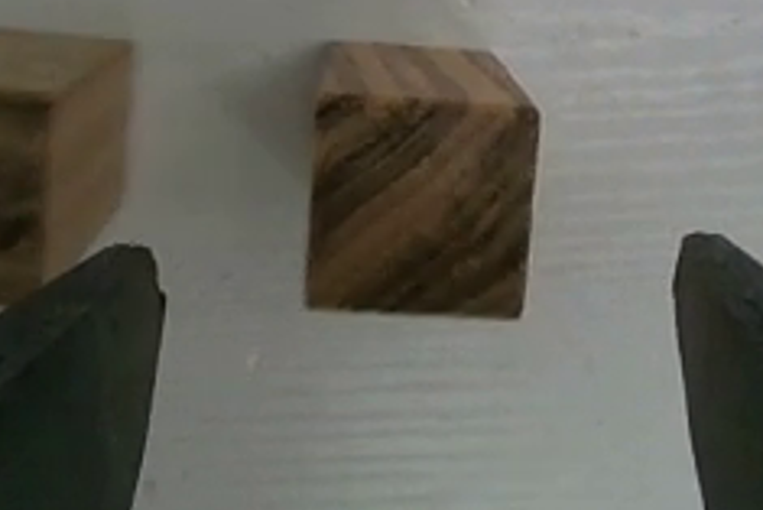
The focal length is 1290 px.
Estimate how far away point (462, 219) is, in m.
0.170
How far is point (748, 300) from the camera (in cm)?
11.9
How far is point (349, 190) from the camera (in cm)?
16.8
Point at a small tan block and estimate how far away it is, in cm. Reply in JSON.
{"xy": [430, 138], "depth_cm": 16.8}
